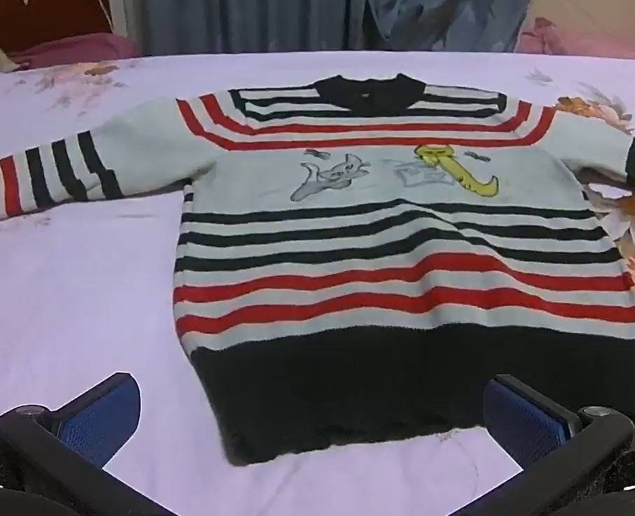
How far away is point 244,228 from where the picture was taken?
48.8cm

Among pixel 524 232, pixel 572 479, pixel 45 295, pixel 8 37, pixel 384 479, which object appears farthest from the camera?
pixel 8 37

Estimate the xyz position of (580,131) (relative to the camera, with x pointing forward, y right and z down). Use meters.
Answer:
(0.643, 0.361, -0.173)

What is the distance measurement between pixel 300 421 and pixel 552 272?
263 mm

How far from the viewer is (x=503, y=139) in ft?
2.02

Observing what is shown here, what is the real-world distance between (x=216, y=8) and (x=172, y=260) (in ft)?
4.87

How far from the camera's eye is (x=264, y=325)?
0.40m

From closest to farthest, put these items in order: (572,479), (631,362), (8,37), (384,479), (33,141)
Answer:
1. (572,479)
2. (384,479)
3. (631,362)
4. (33,141)
5. (8,37)

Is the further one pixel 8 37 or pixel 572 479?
pixel 8 37

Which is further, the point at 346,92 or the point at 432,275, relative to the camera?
the point at 346,92

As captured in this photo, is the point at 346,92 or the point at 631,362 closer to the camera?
the point at 631,362

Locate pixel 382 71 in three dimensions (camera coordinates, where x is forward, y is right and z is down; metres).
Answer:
(0.763, 0.099, -0.284)

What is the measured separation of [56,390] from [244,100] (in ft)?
1.50

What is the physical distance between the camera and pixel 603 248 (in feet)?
1.51

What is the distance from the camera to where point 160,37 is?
5.503 ft

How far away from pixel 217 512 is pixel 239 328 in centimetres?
14.4

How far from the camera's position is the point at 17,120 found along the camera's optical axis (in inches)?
25.64

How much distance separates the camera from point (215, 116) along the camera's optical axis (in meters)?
0.64

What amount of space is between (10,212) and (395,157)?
43.3cm

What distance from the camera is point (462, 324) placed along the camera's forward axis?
391 millimetres

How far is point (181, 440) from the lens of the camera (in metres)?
0.33

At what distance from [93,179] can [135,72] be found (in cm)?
32.9

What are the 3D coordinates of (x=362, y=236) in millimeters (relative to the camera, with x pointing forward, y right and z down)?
(475, 40, -19)
